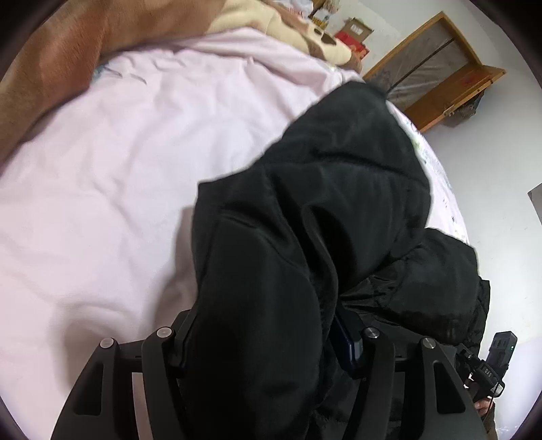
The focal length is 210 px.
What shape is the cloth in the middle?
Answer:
It is an irregular, crumpled heap with deep folds.
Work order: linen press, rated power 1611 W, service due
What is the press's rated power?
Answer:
The press's rated power is 1611 W.
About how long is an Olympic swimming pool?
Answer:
An Olympic swimming pool is 50 metres long.
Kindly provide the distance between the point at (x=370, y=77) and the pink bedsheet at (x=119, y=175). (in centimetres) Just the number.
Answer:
305.9
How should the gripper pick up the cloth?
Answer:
Pinch a raised fold, lift slowly
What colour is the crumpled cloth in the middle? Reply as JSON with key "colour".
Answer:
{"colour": "black"}
